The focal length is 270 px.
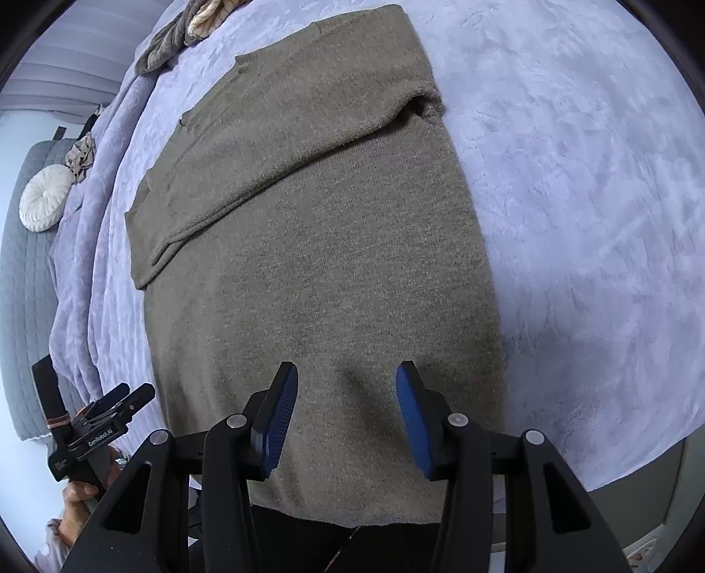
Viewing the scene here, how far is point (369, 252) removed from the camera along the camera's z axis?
0.508 ft

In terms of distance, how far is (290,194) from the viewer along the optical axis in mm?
182

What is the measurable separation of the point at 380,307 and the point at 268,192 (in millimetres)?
125

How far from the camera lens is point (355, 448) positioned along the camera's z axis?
158 millimetres

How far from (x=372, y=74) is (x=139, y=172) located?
1.489 ft

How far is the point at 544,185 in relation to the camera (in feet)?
0.38

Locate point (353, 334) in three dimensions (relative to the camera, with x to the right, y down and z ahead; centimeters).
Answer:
(0.3, 2.0, 15.9)

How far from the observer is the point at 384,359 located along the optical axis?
151mm

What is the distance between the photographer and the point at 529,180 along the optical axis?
12.2 centimetres

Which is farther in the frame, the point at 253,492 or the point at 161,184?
the point at 161,184

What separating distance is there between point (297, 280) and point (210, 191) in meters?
0.15

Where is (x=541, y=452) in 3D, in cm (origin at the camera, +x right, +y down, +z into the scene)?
(5.7, 4.5, 5.6)

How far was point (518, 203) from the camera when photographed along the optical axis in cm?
12.7

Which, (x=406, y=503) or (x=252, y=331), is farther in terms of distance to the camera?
(x=252, y=331)

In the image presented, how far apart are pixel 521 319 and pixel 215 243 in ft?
0.79

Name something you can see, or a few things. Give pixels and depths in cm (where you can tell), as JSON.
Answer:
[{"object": "round white pleated cushion", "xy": [44, 204]}, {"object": "sweater", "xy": [317, 264], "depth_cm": 17.0}, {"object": "grey quilted cover", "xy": [26, 308]}]

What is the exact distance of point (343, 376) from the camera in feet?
0.53

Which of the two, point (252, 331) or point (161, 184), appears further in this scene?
point (161, 184)
